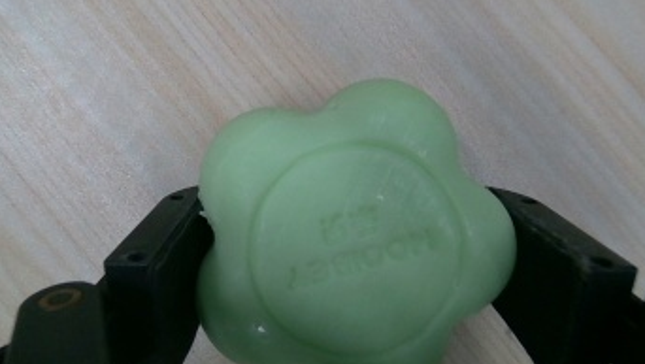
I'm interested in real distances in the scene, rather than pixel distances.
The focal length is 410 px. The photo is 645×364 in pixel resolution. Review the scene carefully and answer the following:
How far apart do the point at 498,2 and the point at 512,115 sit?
3.1 cm

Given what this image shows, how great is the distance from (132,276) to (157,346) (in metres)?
0.013

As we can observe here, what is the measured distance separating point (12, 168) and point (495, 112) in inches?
5.07

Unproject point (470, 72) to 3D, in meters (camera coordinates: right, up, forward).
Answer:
(0.040, 0.029, 0.111)

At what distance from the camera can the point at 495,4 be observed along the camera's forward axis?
111mm

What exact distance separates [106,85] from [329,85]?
2.29 inches

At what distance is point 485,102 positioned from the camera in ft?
0.368

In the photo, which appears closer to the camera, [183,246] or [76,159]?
[183,246]

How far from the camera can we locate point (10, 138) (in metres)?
0.102

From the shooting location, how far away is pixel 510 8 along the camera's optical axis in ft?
0.366

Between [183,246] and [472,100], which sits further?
[472,100]

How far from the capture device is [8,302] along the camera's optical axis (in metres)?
0.104

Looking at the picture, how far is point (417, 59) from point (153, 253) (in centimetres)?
8.2

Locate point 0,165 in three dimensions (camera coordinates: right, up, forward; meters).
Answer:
(-0.084, 0.004, 0.102)

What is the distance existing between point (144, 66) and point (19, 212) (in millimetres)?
50

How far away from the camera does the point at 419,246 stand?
6.4 cm

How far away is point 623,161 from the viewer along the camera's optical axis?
4.56 inches

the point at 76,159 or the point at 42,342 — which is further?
the point at 76,159

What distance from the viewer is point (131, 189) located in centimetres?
10.5

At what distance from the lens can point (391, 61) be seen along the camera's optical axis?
0.110 metres

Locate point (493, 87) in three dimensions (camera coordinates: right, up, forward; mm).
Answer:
(46, 25, 112)
